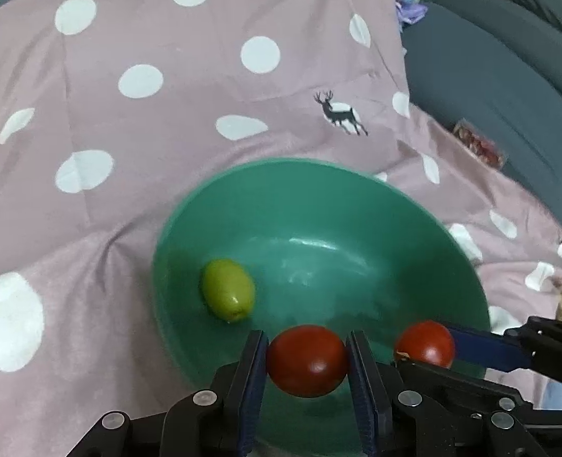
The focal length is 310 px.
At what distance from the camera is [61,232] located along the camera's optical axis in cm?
22.7

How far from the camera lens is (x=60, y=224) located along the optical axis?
23.2cm

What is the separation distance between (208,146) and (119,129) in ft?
0.40

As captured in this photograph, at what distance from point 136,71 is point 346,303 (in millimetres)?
441

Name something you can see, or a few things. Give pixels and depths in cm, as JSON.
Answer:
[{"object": "green bowl", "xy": [362, 196], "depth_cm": 24.9}, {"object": "grey sofa", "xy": [539, 79], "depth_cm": 51.4}, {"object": "dark red tomato", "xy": [307, 360], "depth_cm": 10.2}]

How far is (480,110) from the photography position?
536 millimetres

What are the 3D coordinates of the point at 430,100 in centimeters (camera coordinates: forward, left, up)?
(57.6, -31.0, 28.2)

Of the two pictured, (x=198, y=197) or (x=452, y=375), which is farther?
(x=198, y=197)

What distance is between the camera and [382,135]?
0.52 metres

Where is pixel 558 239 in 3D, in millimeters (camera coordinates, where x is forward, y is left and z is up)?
(442, -548, -6)

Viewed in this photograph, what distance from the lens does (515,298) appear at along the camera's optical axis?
32.0cm

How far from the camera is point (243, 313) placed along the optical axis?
0.20m

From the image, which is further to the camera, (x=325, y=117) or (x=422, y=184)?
(x=325, y=117)

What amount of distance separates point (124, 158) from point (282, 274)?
21.6cm

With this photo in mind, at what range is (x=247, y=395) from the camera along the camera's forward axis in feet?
0.26

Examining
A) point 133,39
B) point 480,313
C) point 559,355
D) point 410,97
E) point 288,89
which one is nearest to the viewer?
point 559,355

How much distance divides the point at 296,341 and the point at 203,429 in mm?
50

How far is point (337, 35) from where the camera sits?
48.3cm
